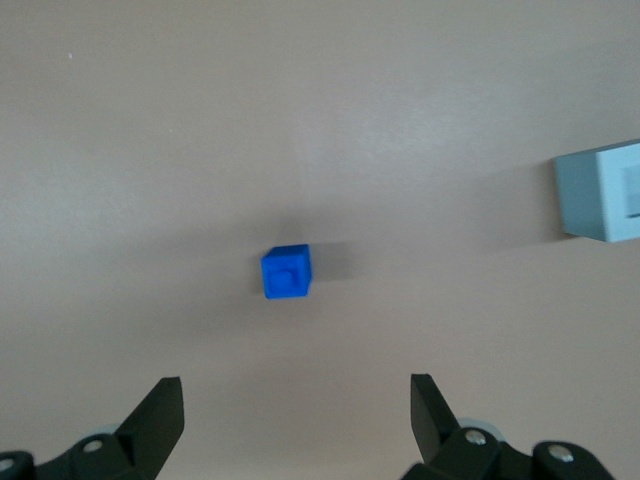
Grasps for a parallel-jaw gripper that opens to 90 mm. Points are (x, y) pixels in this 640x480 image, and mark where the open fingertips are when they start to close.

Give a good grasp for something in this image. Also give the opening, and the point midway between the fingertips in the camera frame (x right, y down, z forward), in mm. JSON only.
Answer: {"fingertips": [[258, 274], [317, 270]], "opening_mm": 67, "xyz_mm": [-41, 36, 432]}

